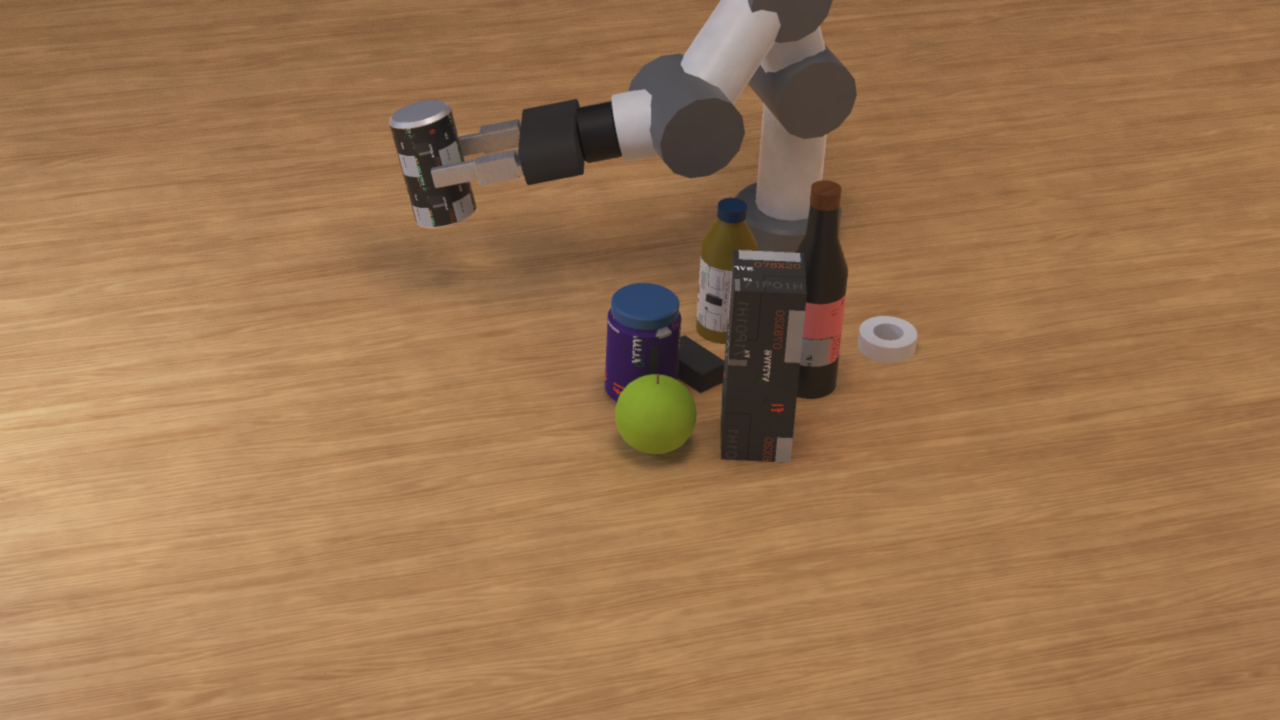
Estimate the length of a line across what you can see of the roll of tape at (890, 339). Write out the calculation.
Real span ≈ 6.1 cm
Edge pixels: (858, 339), (916, 339)
Apparent span = 916 - 858 = 58 px
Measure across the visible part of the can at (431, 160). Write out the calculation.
Real span ≈ 13.3 cm
Edge pixels: (416, 102), (449, 227)
Apparent span = √((449 - 416)² + (227 - 102)²) = 129 px
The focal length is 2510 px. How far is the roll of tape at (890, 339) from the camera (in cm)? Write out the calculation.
Depth = focal length × real span / apparent span = 2510 × 6.1 / 58 = 264.0 cm
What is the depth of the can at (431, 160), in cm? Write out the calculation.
Depth = focal length × real span / apparent span = 2510 × 13.3 / 129 = 258.8 cm
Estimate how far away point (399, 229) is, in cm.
279.8
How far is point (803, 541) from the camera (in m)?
2.365
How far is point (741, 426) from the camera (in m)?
2.444
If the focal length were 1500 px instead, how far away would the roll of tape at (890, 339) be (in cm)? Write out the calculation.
Depth = focal length × real span / apparent span = 1500 × 6.1 / 58 = 157.8 cm
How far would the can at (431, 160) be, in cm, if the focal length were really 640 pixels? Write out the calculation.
Depth = focal length × real span / apparent span = 640 × 13.3 / 129 = 66.0 cm
